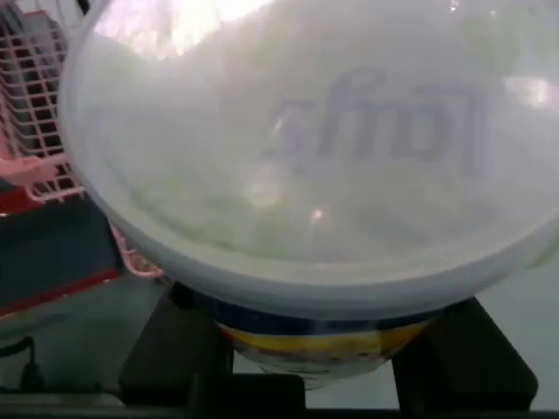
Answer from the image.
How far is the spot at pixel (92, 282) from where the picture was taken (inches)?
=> That's 36.9 in.
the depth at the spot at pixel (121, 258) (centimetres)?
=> 94.6 cm from the camera.
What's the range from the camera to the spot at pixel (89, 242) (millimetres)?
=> Around 924 mm.
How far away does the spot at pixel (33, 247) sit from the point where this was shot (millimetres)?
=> I'd say 900 mm.
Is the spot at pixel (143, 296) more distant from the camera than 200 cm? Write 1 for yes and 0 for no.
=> 0
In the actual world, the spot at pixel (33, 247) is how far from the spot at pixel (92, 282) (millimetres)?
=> approx 159 mm
